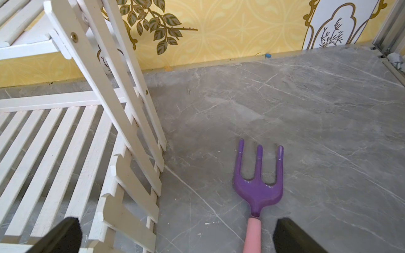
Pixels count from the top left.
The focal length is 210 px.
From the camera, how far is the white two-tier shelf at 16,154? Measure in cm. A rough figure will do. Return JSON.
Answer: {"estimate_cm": 24}
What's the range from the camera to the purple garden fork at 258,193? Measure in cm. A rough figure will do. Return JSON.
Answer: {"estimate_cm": 33}
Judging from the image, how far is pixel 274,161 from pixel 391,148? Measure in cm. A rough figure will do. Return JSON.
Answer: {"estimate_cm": 18}
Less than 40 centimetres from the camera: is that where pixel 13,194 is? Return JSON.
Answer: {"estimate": true}
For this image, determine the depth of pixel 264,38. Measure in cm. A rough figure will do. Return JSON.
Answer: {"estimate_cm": 52}
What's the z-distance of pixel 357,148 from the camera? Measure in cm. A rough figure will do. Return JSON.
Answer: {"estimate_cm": 38}
